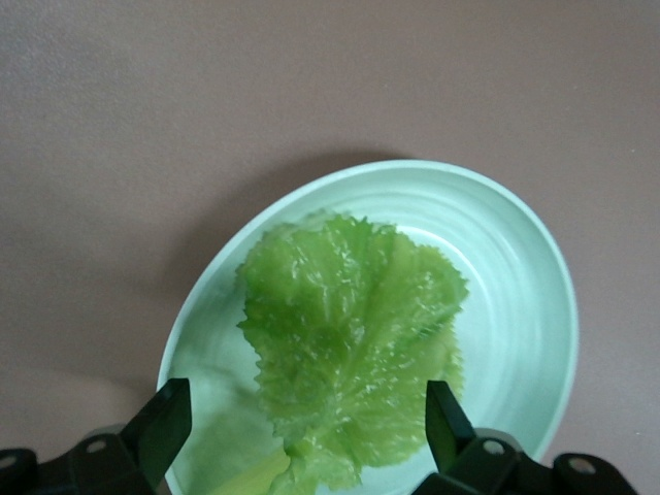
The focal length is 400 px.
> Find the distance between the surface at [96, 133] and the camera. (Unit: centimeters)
The camera is 14.5 cm from the surface at [96, 133].
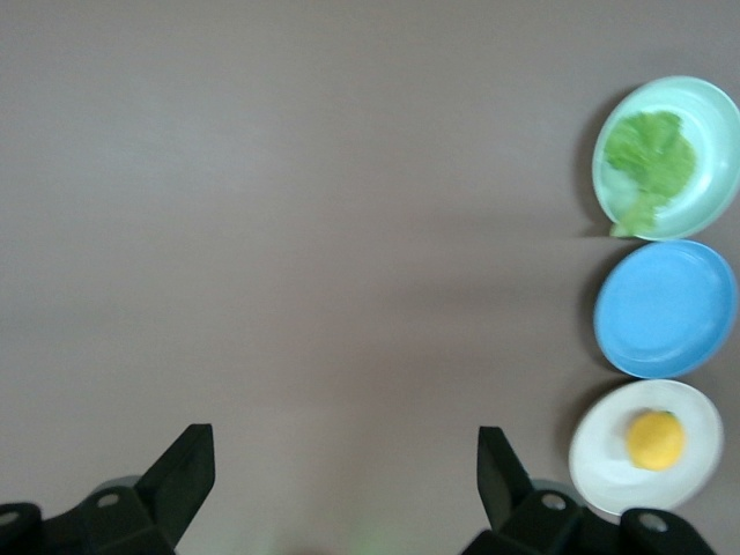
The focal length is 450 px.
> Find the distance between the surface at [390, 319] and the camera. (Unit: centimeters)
The camera is 60.6 cm from the surface at [390, 319].
